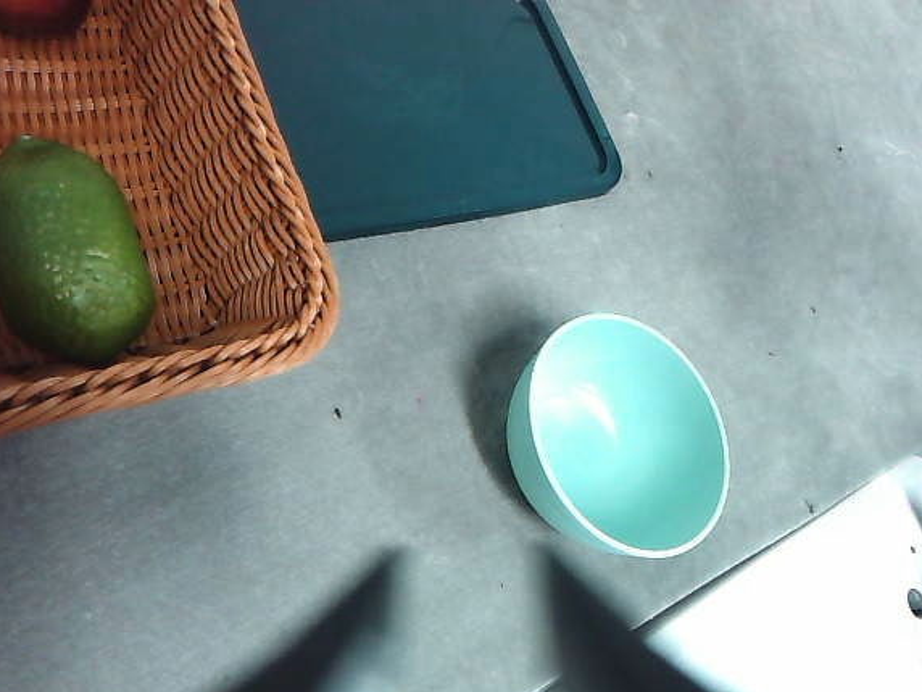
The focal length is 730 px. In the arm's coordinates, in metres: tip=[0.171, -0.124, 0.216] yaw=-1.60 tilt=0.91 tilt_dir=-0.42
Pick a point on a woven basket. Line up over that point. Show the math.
Woven basket: pixel (250, 242)
Spot straight below the gripper: (247, 670)
Gap right in the image ≈ -0.030 m
Gap up in the image ≈ 0.159 m
Image right, in the arm's axes = (cos(yaw), sin(yaw)) = (cos(-1.60), sin(-1.60)) = (-0.029, -1.000)
Image up, in the arm's axes = (-sin(yaw), cos(yaw)) = (1.000, -0.029)
Move = gap right · image right + gap up · image up = -0.030 · (-0.029, -1.000) + 0.159 · (1.000, -0.029) = (0.160, 0.025) m
Target = tip + move = (0.171, -0.124) + (0.160, 0.025) = (0.331, -0.099) m
Length of the move = √(0.160² + 0.025²) = 0.162 m
Lined up before moving (within 0.02 m)? 0.162 ≥ 0.02, so no
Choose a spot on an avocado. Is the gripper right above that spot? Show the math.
Avocado: pixel (58, 249)
Spot straight below the gripper: (247, 670)
Gap right in the image ≈ -0.091 m
Gap up in the image ≈ 0.123 m
Image right, in the arm's axes = (cos(yaw), sin(yaw)) = (cos(-1.60), sin(-1.60)) = (-0.029, -1.000)
Image up, in the arm's axes = (-sin(yaw), cos(yaw)) = (1.000, -0.029)
Move = gap right · image right + gap up · image up = -0.091 · (-0.029, -1.000) + 0.123 · (1.000, -0.029) = (0.126, 0.087) m
Target = tip + move = (0.171, -0.124) + (0.126, 0.087) = (0.297, -0.037) m
Length of the move = √(0.126² + 0.087²) = 0.153 m
Lined up (within 0.02 m)? 0.153 ≥ 0.02, so no
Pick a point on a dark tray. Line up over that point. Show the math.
Dark tray: pixel (426, 112)
Spot straight below the gripper: (247, 670)
Gap right in the image ≈ 0.056 m
Gap up in the image ≈ 0.300 m
Image right, in the arm's axes = (cos(yaw), sin(yaw)) = (cos(-1.60), sin(-1.60)) = (-0.029, -1.000)
Image up, in the arm's axes = (-sin(yaw), cos(yaw)) = (1.000, -0.029)
Move = gap right · image right + gap up · image up = 0.056 · (-0.029, -1.000) + 0.300 · (1.000, -0.029) = (0.298, -0.065) m
Target = tip + move = (0.171, -0.124) + (0.298, -0.065) = (0.469, -0.189) m
Length of the move = √(0.298² + (-0.065)²) = 0.305 m
Lined up before moving (within 0.02 m)? 0.305 ≥ 0.02, so no
